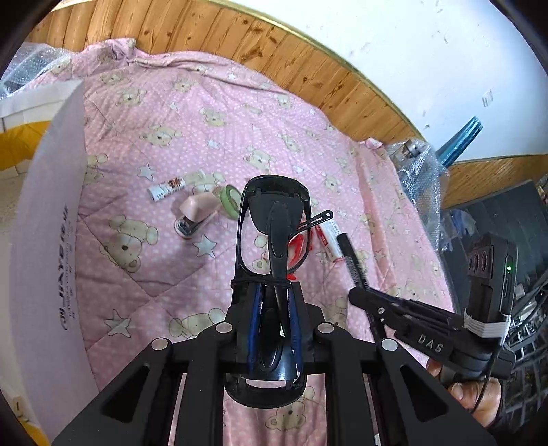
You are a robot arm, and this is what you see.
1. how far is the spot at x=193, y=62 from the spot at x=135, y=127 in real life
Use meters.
0.291
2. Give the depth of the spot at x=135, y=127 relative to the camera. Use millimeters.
246
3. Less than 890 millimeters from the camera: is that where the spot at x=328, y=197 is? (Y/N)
Y.
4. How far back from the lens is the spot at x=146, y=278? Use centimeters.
17.4
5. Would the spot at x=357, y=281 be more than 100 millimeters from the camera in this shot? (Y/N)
Y.
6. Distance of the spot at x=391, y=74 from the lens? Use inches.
18.4
